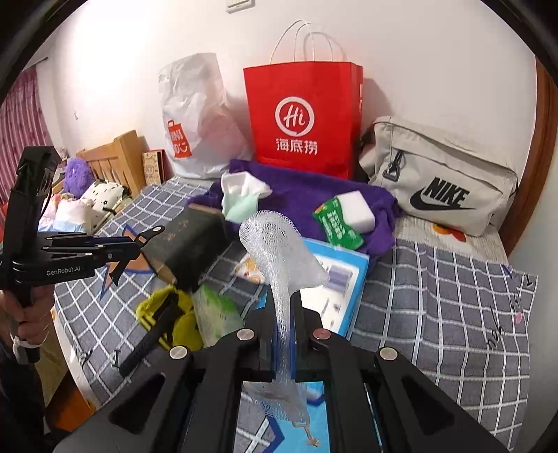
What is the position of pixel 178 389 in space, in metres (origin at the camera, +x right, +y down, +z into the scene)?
(-0.031, 0.045, 0.046)

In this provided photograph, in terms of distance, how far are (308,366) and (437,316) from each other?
253mm

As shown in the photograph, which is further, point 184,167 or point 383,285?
point 184,167

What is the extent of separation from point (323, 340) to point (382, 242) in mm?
242

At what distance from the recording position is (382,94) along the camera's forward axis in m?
0.367

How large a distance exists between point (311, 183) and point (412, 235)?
0.230 meters

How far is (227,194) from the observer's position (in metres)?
0.370

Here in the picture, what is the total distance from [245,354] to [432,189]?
0.400m

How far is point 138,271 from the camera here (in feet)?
1.001

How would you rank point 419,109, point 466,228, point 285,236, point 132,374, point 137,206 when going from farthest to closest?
point 137,206
point 419,109
point 466,228
point 132,374
point 285,236

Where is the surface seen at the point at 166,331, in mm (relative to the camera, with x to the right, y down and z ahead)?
(-146, 117, 219)

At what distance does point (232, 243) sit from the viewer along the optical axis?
1.133 ft

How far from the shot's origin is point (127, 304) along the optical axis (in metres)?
0.255

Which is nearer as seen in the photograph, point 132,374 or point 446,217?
point 132,374

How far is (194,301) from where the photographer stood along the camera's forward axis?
21.1 cm

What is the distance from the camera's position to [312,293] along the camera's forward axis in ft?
0.665

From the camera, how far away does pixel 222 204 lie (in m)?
0.373
